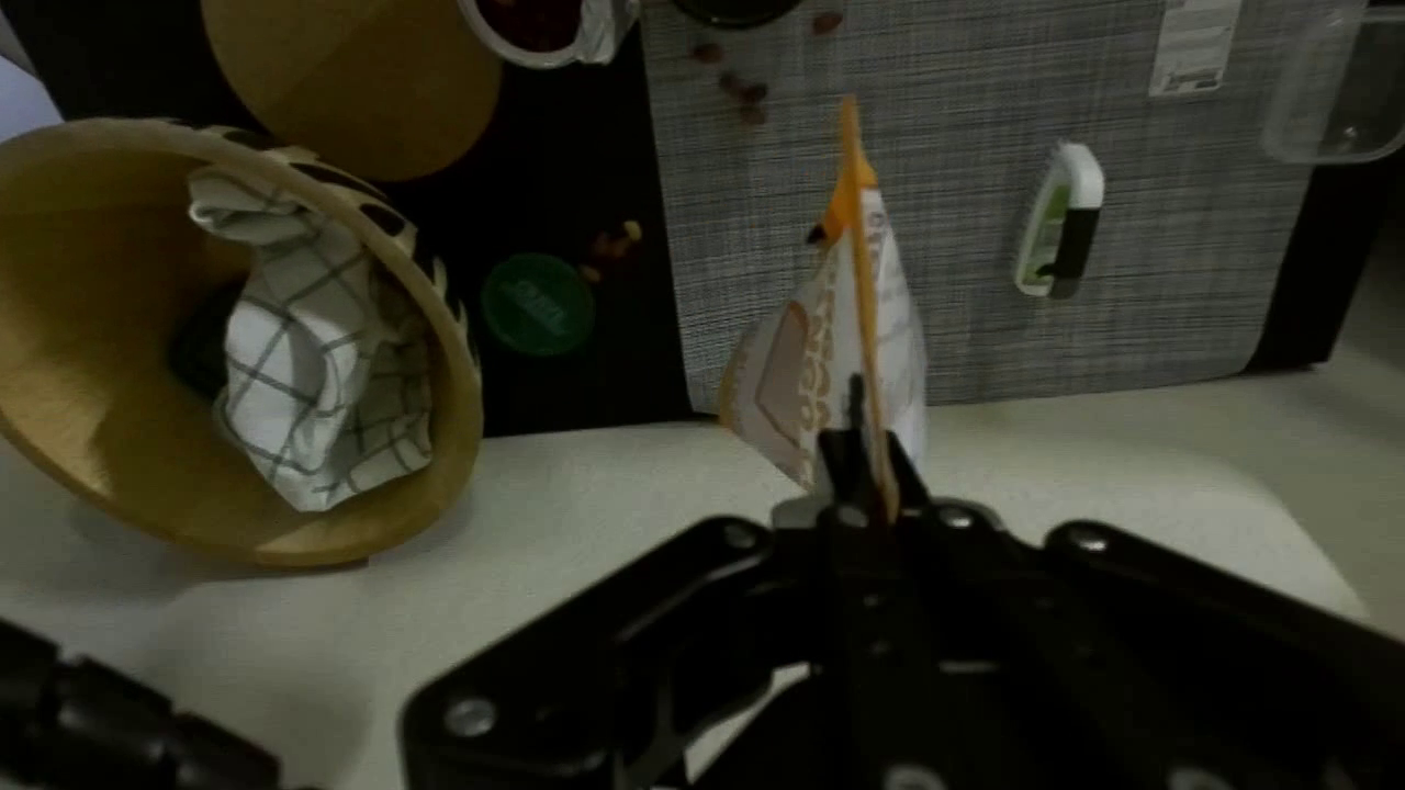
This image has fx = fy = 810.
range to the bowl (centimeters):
53.6
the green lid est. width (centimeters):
8.8
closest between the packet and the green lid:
packet
